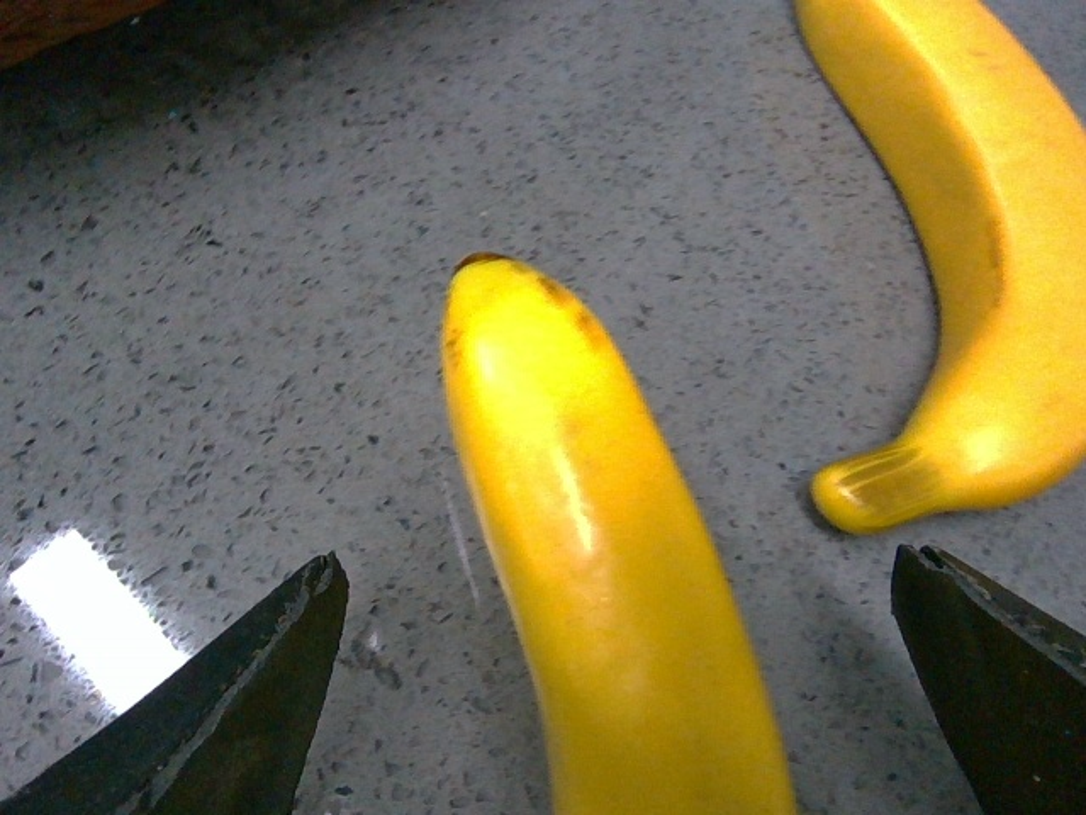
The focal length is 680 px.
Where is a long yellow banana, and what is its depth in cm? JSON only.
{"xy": [654, 703], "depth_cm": 9.6}
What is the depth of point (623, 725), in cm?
9.6
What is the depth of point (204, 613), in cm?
12.5
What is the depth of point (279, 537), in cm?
13.3
